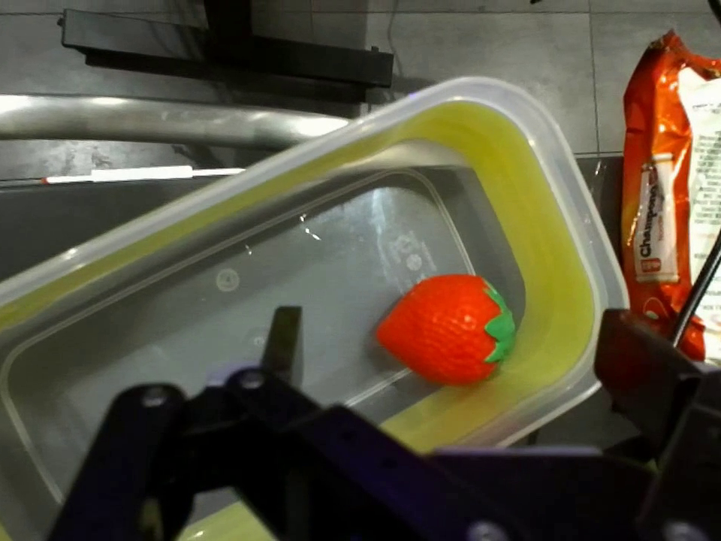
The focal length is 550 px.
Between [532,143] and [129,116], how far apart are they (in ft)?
0.706

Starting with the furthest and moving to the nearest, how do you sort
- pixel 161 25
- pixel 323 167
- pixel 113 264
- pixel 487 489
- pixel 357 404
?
pixel 161 25, pixel 357 404, pixel 323 167, pixel 113 264, pixel 487 489

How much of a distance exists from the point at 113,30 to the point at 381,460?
1012 mm

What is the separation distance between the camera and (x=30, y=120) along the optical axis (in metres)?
0.282

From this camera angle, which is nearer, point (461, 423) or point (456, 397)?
point (461, 423)

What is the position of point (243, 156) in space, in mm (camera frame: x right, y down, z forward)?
(-67, -65, 315)

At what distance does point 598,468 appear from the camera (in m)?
0.093

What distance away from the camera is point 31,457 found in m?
0.212

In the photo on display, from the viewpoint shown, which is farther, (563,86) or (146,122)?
(563,86)

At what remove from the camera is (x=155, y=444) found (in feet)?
0.307

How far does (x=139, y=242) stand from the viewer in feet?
0.574

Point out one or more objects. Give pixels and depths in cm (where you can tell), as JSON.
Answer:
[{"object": "red toy strawberry", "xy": [444, 330], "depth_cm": 19.7}, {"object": "yellow-sided clear container", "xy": [557, 248]}]

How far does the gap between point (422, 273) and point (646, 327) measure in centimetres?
10.7

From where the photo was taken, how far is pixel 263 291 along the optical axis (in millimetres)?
227

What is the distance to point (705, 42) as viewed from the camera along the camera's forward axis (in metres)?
1.173

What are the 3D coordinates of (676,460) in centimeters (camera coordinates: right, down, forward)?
(4.9, 2.9, 8.6)

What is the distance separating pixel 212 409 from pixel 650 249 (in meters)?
0.190

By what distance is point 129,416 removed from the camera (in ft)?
0.330
